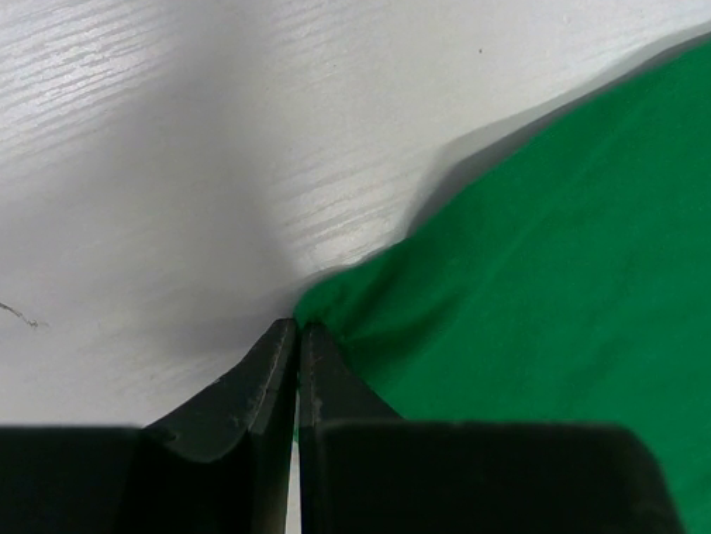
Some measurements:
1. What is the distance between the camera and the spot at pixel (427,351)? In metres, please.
0.164 metres
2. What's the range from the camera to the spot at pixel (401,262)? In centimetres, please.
15.0 centimetres
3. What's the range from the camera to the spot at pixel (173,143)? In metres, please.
0.124 metres
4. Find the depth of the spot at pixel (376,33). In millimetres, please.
125 millimetres
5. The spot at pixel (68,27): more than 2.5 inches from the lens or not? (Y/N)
Y
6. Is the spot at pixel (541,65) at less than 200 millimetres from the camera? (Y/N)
Y
